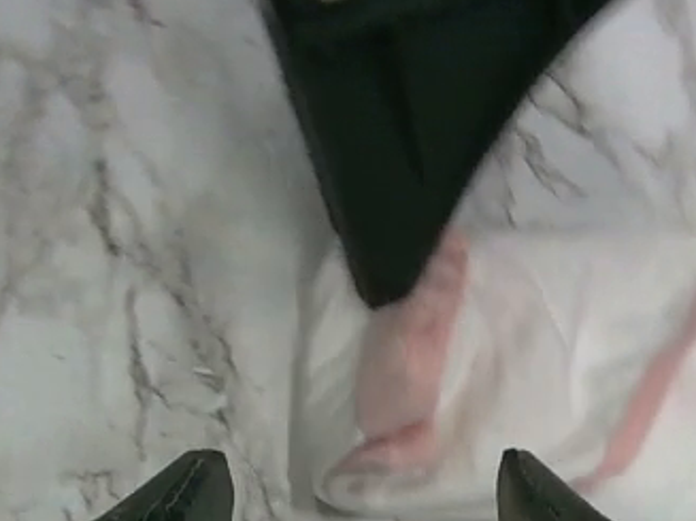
How far off is the briefs near <622, 390> from whoever took this picture? Roughly is fine.
Answer:
24 cm
How far away from the viewer does the spot at pixel <537, 271> sit? Roughly is fine.
Answer:
24 cm
How far is the spot at pixel <103, 373> from where the picture was taken? Roughly is fine.
Answer:
22 cm
How far is the spot at pixel <250, 379> from where the picture was taken? Roughly is fine.
Answer:
23 cm
Distance of the spot at pixel <245, 415> from the lens? Roughly is fine.
Answer:
22 cm
Which is more close to camera, the spot at pixel <133, 11> or the spot at pixel <79, 479>?
Answer:
the spot at pixel <79, 479>
